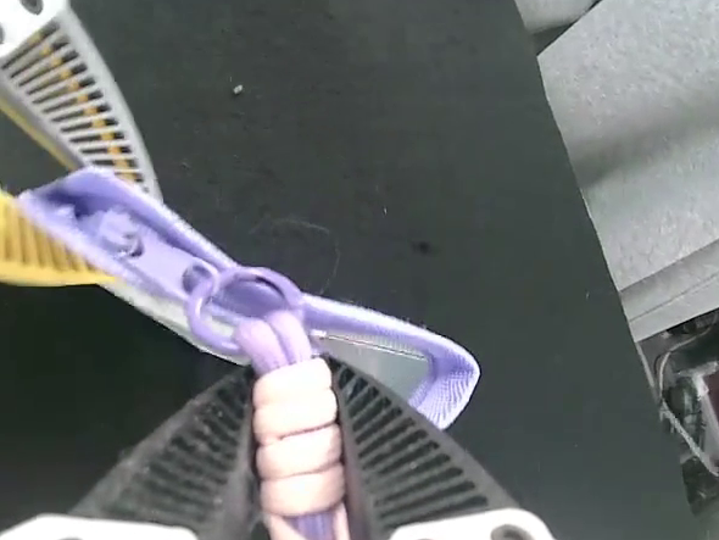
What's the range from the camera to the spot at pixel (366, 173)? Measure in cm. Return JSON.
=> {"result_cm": 35.5}
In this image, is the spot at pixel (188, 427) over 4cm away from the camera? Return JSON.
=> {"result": true}
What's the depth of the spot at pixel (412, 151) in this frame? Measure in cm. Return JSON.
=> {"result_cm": 37.6}
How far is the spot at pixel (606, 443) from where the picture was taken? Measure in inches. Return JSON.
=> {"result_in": 15.3}
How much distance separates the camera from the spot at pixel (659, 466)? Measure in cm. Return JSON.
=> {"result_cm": 40.6}
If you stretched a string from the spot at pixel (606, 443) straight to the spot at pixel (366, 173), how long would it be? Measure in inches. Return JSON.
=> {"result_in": 9.8}
